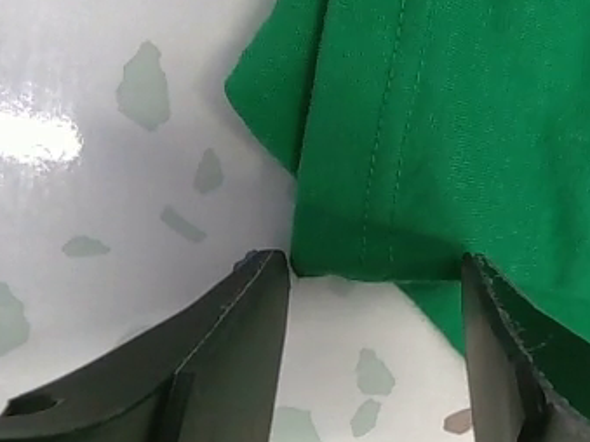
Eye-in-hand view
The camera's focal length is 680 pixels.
Question: Determine the additional camera distance of the spot at pixel (23, 54) over the spot at pixel (550, 387). In metres, please. Tell me briefly.
Answer: 0.055 m.

Question: If you stretched a string from the spot at pixel (503, 291) straight to the spot at pixel (279, 66), how long would it be (metres)? Tell me briefly.
Answer: About 0.061 m apart.

Question: Please report the distance between the lens and the spot at pixel (503, 291). In metres, please. Tell me briefly.
Answer: Maybe 0.113 m.

Question: What's the depth of the spot at pixel (456, 300) in this frame (metres)? Tell me briefly.
Answer: Around 0.162 m.

Question: Tell me how far it is between the spot at pixel (462, 80) and the spot at pixel (456, 300). In metres, please. Tell me briefly.
Answer: Around 0.055 m.

Question: Distance between the spot at pixel (258, 387) and the spot at pixel (550, 387) please
In metres, please. Tell me briefly.
Answer: Best guess: 0.056 m.

